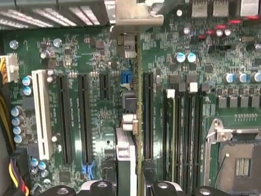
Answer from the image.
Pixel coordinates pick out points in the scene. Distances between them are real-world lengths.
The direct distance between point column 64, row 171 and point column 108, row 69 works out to 4.5 in.
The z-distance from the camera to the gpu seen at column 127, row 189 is 5.6 in.
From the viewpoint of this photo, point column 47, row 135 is 8.7 in away.
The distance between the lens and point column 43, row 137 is 8.8 in.
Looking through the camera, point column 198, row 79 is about 9.1 in away.
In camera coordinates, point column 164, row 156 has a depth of 9.6 in.
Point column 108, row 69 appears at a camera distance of 8.9 in.
